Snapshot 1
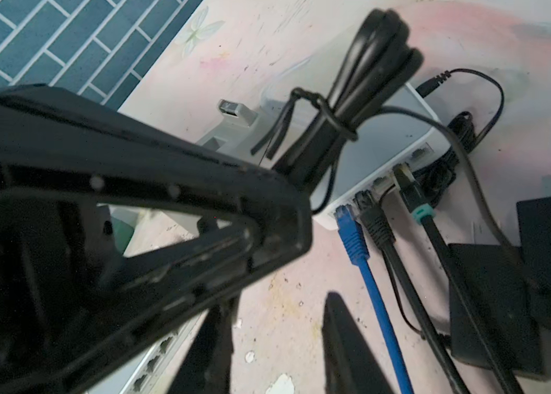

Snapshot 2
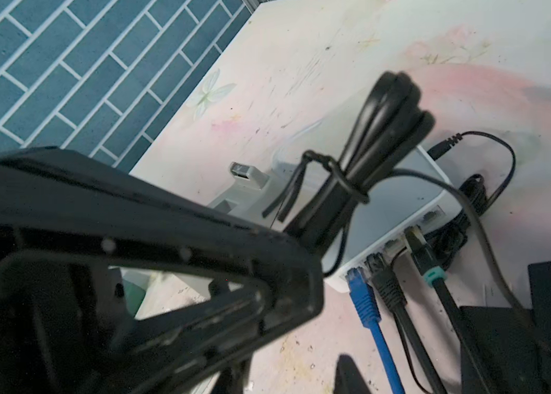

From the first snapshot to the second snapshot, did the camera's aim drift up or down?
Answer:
up
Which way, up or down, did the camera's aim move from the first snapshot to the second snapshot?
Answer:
up
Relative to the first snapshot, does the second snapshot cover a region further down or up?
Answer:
up
